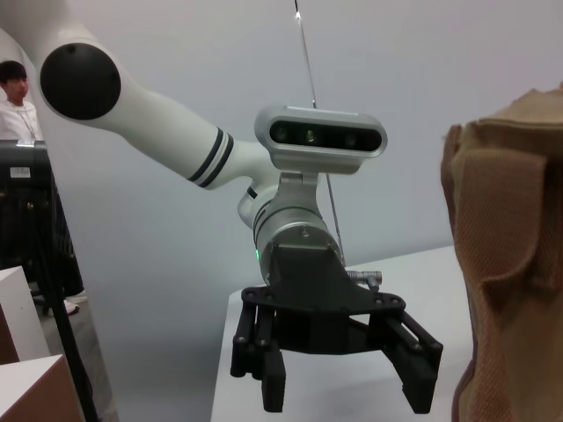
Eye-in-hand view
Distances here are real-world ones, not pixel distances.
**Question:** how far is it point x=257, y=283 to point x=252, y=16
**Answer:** 40cm

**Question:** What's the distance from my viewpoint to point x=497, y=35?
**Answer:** 82cm

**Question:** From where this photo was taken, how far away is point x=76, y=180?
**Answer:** 79cm

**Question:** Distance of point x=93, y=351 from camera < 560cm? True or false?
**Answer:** true

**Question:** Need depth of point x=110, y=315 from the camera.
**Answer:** 83cm

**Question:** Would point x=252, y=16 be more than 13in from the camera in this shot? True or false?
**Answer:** true

